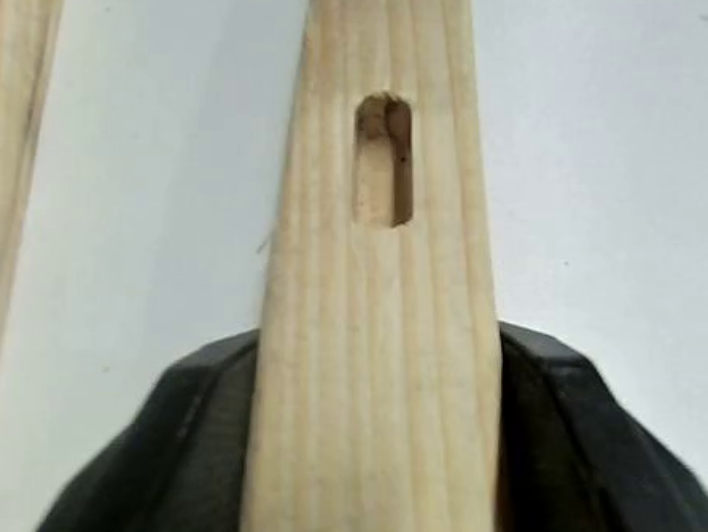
| depth reading for the loose leg seen at [379, 215] | 9.2 cm |
| proximity winner the spot at [186, 295] vs the spot at [285, 419] | the spot at [285, 419] |
| distance camera to the spot at [492, 287] | 7.9 cm |
| the spot at [185, 373] distance from viewpoint | 7.2 cm |
| depth of the spot at [258, 454] | 7.2 cm |
| 3D dist the spot at [439, 414] to the spot at [258, 454] | 2.7 cm |
